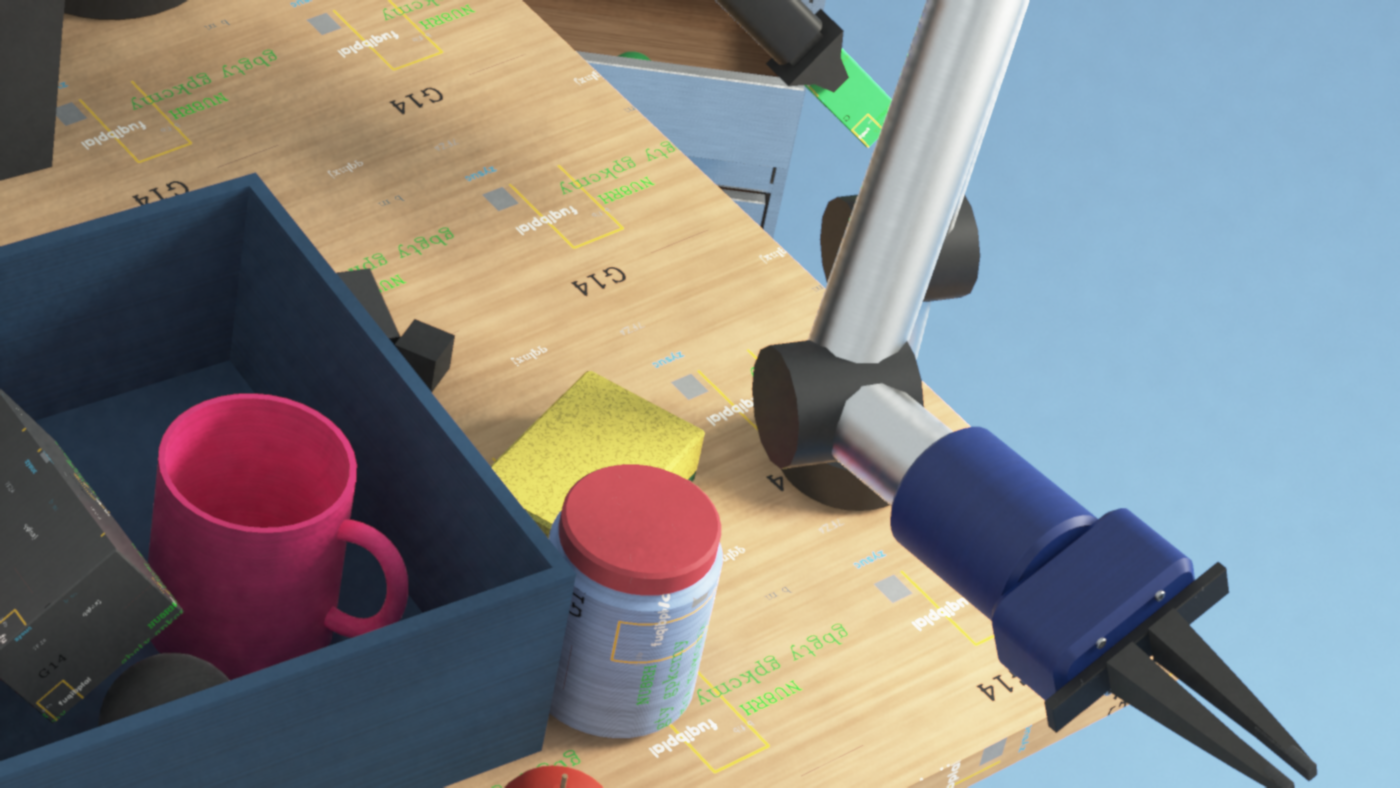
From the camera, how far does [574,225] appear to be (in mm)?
2401

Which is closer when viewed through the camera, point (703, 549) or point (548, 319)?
point (703, 549)

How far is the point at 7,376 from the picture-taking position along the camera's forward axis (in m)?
2.194

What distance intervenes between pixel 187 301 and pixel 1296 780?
1.463 metres

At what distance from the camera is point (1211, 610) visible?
11.762 ft

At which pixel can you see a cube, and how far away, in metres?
[427, 351], 2.278 metres

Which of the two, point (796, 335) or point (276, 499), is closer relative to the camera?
point (276, 499)

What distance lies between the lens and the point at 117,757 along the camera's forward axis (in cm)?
194.0

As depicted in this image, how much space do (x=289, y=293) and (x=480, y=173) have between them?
0.248m

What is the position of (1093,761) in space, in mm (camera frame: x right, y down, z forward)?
(300, 281, 3444)

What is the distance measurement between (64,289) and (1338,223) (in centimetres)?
199.1

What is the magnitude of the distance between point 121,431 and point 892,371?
431 millimetres

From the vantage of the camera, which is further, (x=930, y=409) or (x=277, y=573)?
(x=930, y=409)

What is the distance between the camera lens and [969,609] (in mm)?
2237

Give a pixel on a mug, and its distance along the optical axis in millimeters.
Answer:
(255, 571), 2066 millimeters

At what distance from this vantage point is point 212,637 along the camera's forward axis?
209.8 centimetres

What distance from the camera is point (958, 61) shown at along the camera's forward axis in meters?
2.010

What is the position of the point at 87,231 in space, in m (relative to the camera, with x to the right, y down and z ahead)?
(-0.293, -0.078, 2.159)

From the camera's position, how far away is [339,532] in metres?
2.082
